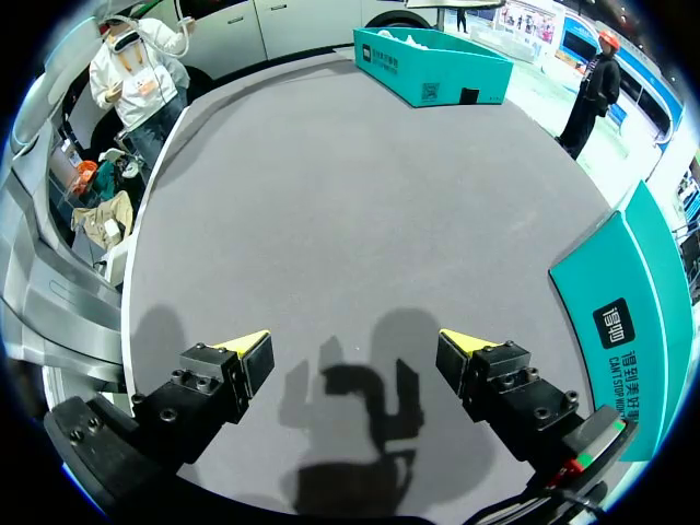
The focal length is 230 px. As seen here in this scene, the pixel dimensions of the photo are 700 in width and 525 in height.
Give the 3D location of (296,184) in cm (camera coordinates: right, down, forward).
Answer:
(-8.3, -9.7, 31.8)

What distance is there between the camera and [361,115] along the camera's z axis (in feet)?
1.318

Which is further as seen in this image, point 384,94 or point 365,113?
point 384,94

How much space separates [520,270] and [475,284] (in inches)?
2.84

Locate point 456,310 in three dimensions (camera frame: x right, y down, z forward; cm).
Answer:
(10.7, 6.1, 22.1)

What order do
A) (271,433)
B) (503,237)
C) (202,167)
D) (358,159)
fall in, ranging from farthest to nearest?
(202,167) → (358,159) → (503,237) → (271,433)

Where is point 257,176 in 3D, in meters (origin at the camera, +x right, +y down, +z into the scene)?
(-0.155, -0.120, 0.335)

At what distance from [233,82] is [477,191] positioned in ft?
3.139

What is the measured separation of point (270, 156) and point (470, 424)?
467mm

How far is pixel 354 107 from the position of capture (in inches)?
16.49

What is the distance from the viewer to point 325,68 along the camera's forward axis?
1.911 feet

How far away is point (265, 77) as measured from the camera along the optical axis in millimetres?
609

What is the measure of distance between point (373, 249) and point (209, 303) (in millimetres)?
211

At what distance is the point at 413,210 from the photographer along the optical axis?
0.283 metres

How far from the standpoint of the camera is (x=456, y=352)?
0.088 metres

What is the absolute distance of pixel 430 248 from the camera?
257 millimetres

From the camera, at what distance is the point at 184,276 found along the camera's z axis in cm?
26.0

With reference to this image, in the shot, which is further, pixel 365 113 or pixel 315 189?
pixel 365 113

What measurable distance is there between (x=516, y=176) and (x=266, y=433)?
0.501 m

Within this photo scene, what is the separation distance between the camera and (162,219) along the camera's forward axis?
317mm

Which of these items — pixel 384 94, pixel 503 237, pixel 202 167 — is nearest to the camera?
pixel 503 237

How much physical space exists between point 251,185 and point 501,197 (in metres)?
0.382

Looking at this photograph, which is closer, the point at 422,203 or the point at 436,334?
the point at 436,334
